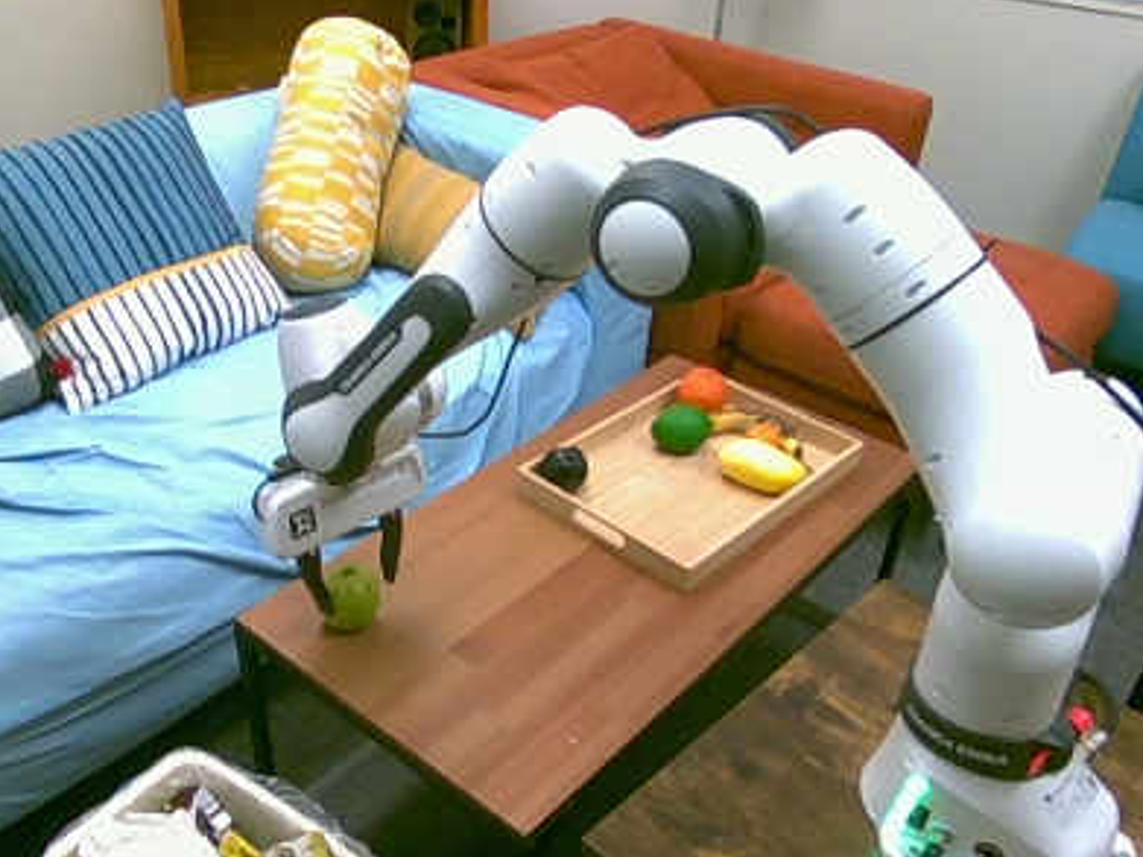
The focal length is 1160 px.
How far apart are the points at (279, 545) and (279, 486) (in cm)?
6.1
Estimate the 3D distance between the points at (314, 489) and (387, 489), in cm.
9.7
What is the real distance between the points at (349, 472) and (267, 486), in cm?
15.9
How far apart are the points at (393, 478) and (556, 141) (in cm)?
48.8
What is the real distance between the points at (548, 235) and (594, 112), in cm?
9.8
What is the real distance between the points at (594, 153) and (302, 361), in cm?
39.3
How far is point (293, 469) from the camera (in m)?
1.202
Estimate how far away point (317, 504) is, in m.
1.224
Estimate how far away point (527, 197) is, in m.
0.908
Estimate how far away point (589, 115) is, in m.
0.885
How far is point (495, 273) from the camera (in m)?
0.945
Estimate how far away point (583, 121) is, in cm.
88.2
